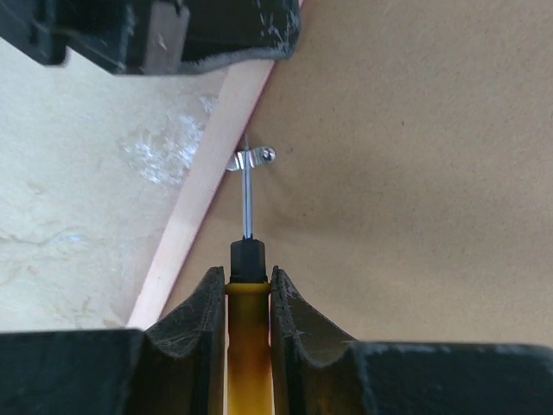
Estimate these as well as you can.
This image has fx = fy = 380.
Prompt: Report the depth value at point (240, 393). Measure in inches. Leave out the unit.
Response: 4.6

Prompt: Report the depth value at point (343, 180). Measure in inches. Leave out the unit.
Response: 6.4

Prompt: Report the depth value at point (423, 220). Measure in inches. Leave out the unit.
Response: 6.5

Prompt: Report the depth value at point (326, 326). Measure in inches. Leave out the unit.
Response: 3.4

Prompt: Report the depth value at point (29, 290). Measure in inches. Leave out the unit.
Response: 8.7

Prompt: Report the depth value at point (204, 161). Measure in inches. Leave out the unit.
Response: 6.2

